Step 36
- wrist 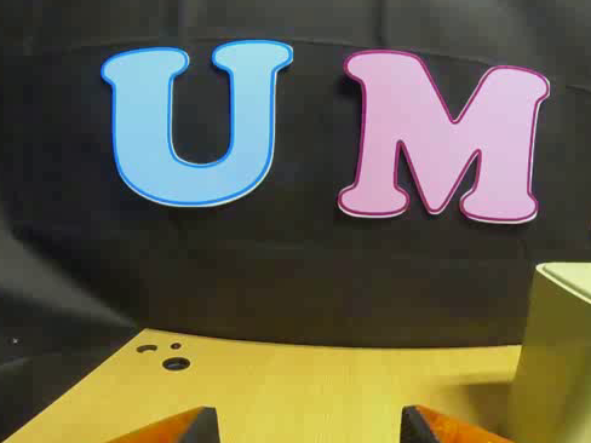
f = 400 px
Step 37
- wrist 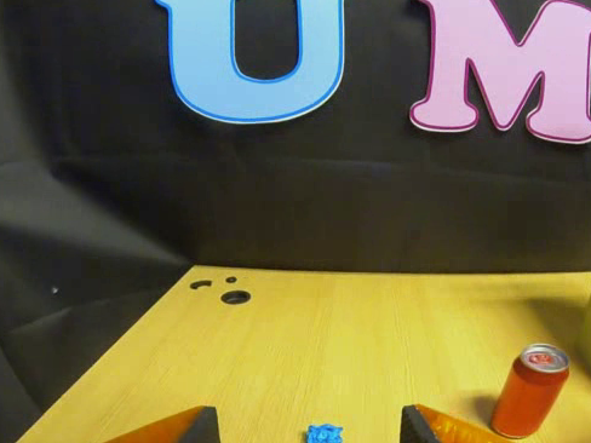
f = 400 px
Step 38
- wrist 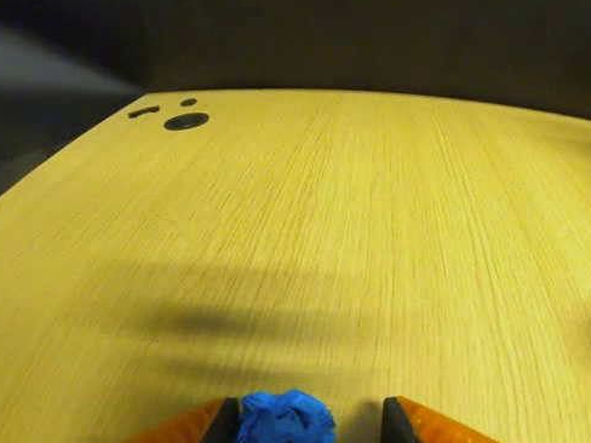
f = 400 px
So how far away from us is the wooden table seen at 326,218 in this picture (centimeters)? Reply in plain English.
It's 25.8 cm away.
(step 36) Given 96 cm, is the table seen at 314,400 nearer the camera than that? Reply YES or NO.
YES.
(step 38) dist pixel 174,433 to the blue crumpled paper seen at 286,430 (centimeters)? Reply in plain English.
I get 3.9 cm.
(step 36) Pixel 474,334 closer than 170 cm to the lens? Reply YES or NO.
YES.
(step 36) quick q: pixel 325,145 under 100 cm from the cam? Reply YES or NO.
YES.
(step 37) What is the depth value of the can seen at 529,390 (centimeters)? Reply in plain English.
It's 29.1 cm away.
